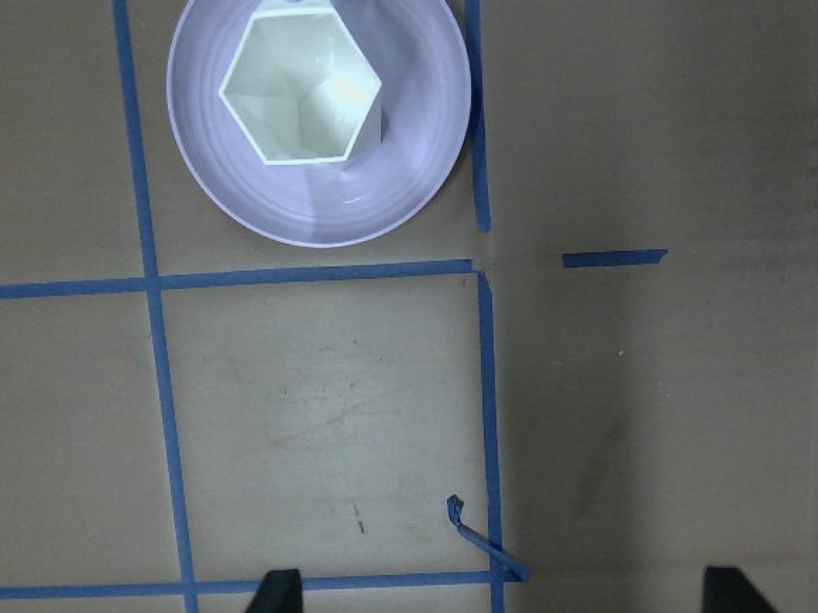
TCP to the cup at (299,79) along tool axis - 28.5 cm
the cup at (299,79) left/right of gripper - left
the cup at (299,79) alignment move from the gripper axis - left by 11.3 cm / up by 19.8 cm
